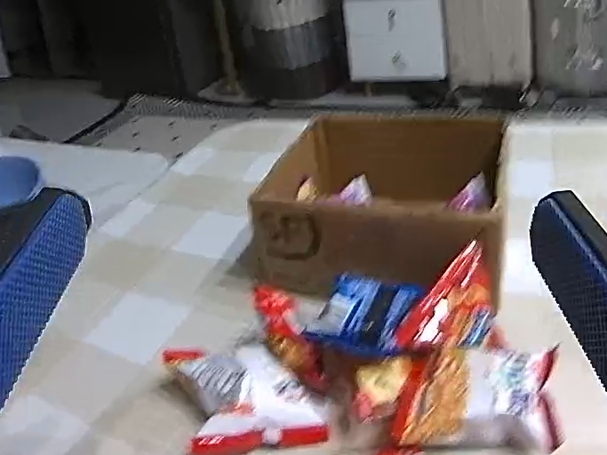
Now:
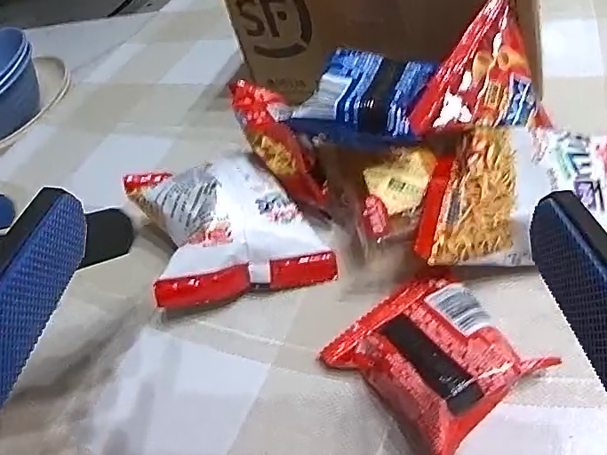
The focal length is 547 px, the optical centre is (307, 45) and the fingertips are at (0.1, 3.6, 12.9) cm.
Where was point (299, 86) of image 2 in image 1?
[302, 284]
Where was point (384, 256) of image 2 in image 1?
[366, 430]
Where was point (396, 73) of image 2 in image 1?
[389, 301]
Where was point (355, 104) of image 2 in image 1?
[357, 326]
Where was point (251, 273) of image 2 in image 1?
[265, 436]
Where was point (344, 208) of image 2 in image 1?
[337, 391]
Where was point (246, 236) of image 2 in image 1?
[265, 412]
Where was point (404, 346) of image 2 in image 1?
out of view
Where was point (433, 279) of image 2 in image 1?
[401, 451]
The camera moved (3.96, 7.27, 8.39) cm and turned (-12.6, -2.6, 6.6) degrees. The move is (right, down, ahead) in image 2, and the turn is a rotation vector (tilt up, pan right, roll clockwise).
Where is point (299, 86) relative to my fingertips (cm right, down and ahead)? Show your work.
Match in image 1: (302, 284)
Lens distortion: too large to triangulate
Depth by eye ~ 38.9 cm
Right of the camera = (x - centre x) * depth / focal length = (299 - 307) * 38.9 / 547 = -0.6 cm
Down from the camera = (y - centre y) * depth / focal length = (86 - 45) * 38.9 / 547 = 2.9 cm
From the fingertips = (right, down, depth) - fingertips = (-0.6, 2.9, 38.9) - (0.1, 3.6, 12.9) = (-0.7, -0.7, 26.0) cm
Is that point where the fingertips would close? no
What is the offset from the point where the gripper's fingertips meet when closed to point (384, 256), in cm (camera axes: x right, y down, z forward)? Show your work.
Match in image 1: (366, 430)
Lens distortion: too large to triangulate
Depth by eye ~ 25.3 cm
Right of the camera ~ 3.8 cm
Down from the camera ~ 10.4 cm
From the fingertips = (right, down, depth) - fingertips = (3.8, 10.4, 25.3) - (0.1, 3.6, 12.9) = (3.7, 6.8, 12.4) cm
Is that point where the fingertips would close? no
